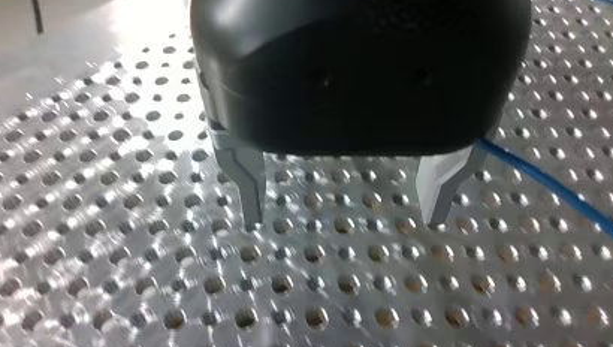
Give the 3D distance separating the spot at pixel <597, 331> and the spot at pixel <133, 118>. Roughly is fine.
9 inches.

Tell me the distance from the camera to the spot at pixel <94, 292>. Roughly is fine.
7 inches.

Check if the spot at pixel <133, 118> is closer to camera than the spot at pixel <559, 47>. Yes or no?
Yes.

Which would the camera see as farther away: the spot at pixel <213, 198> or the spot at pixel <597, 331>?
The spot at pixel <213, 198>.

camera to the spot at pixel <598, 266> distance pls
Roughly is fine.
8 inches.

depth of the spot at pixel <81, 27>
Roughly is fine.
12 inches.

